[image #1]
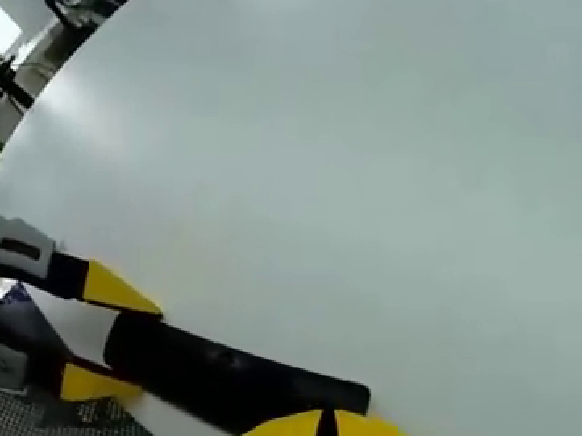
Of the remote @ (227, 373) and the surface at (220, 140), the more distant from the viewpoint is the surface at (220, 140).
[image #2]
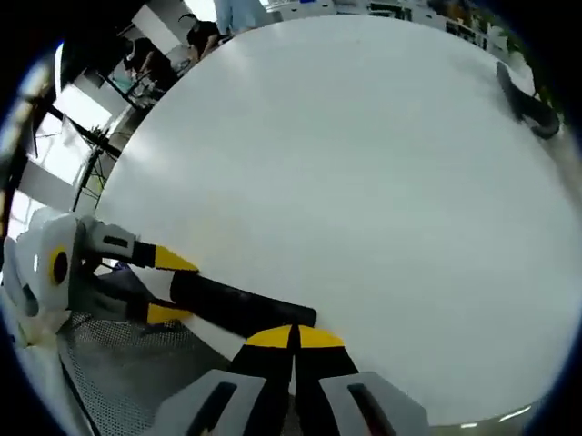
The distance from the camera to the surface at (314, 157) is 17.5 cm.
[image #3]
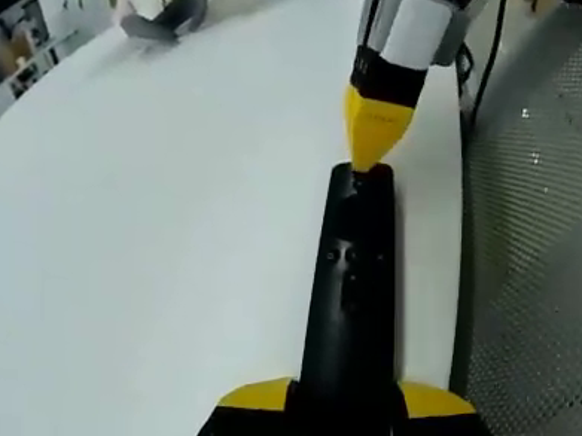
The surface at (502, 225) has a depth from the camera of 15.1 cm.
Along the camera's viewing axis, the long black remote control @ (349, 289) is 12.4 cm out.
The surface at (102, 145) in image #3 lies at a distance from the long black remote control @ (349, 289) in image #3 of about 29.8 cm.
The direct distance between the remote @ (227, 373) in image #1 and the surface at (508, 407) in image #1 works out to 12.5 cm.
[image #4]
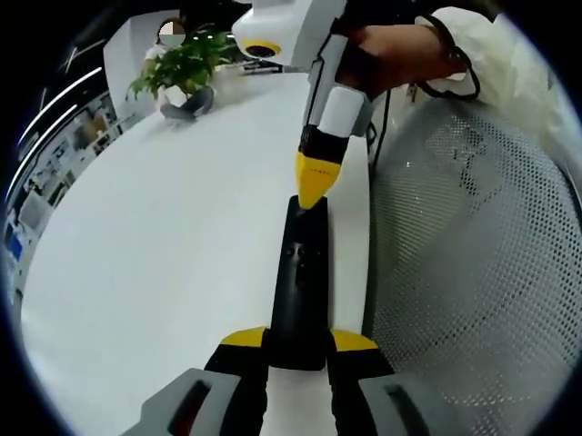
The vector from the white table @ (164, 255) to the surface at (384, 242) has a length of 22.5 cm.
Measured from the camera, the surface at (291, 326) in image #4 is 10.6 cm away.
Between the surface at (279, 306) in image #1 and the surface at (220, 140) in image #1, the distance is 13.0 cm.
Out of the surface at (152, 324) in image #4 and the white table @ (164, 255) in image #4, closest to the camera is the surface at (152, 324) in image #4.
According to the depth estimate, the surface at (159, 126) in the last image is 45.2 cm from the camera.
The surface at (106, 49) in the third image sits 60.2 cm from the camera.
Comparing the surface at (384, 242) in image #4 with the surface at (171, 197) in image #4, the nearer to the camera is the surface at (384, 242) in image #4.
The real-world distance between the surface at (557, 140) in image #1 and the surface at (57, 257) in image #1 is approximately 27.2 cm.
